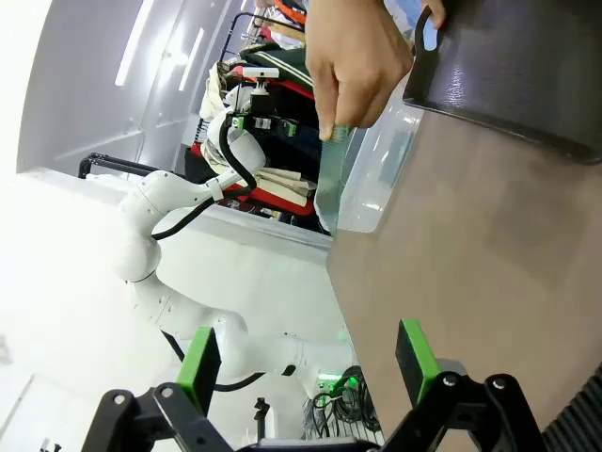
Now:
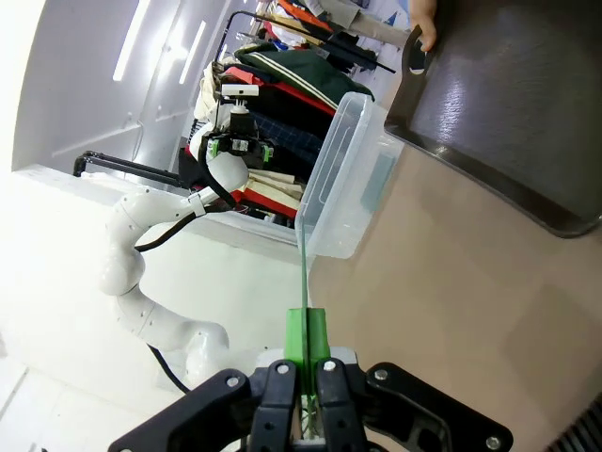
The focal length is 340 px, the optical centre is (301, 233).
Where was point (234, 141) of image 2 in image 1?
[257, 120]
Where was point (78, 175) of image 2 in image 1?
[83, 177]
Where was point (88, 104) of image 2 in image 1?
[91, 109]
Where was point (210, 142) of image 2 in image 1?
[235, 119]
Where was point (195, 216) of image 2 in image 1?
[213, 200]
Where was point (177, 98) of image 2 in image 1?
[177, 105]
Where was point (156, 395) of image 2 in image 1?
hidden
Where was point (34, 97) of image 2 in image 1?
[38, 99]
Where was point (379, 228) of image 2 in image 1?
[400, 201]
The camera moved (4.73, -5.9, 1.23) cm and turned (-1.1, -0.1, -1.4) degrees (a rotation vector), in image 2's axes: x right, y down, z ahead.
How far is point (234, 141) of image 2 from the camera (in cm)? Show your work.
Same point in image 1: (257, 120)
Lens distortion: small
With the camera's turn undone = (257, 120) rotated by (1.1, 0.1, 1.4) degrees = (260, 112)
Disparity in y = 112 - 141 = -29 px
Pixels from centre = 112 - 233 = -121 px
Depth = (focal length · move down - pixels from centre · move ahead) / disparity = (340 · (-5.9) - (-121) · 1.23) / (-29) = (-2006 - (-148.83)) / (-29) = -1857.17 / (-29) = 64.0 cm
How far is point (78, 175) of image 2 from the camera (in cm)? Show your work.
Same point in image 1: (83, 177)
Lens distortion: too large to triangulate
Depth ≈ 188.6 cm
